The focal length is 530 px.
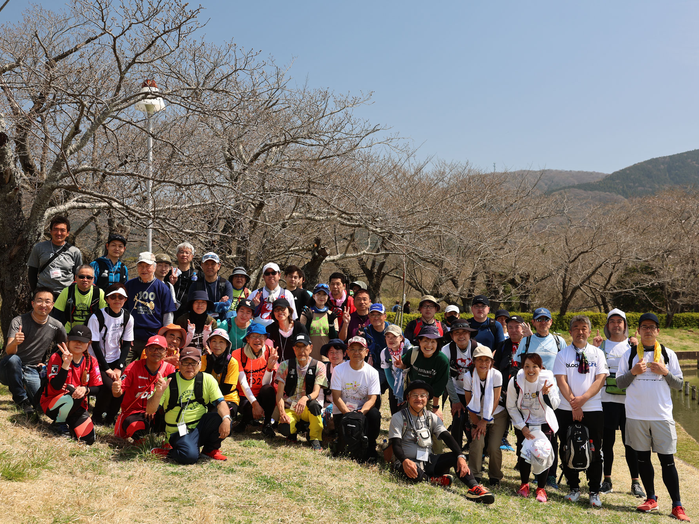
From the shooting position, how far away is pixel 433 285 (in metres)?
17.9

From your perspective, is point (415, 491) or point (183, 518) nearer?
point (183, 518)

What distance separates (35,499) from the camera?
382cm

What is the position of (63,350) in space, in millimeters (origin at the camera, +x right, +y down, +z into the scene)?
(-2798, 866, 5227)

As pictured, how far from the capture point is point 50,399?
524 centimetres

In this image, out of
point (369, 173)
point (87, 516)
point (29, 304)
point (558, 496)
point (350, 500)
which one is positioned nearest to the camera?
point (87, 516)

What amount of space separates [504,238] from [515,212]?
325 centimetres

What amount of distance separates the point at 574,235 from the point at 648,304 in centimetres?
897

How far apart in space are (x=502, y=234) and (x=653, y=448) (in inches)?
476

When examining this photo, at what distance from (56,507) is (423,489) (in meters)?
3.08

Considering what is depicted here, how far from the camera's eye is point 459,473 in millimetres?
5164

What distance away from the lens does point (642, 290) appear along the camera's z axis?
2742 centimetres

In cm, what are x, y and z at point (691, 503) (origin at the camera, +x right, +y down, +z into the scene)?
(406, 287, 623)

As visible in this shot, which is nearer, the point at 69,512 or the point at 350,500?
the point at 69,512

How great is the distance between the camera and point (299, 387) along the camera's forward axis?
6221 mm

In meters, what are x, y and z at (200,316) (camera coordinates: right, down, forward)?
(-1.79, 0.66, 6.39)

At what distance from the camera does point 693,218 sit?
29486 millimetres

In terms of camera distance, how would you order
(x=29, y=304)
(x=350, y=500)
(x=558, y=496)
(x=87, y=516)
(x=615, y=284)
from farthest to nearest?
(x=615, y=284) > (x=29, y=304) > (x=558, y=496) > (x=350, y=500) > (x=87, y=516)

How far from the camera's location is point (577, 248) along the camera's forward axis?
75.0ft

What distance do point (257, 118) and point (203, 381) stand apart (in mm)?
5466

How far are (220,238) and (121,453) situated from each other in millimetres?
5566

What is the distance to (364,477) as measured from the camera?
516cm

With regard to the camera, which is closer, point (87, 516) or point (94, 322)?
point (87, 516)
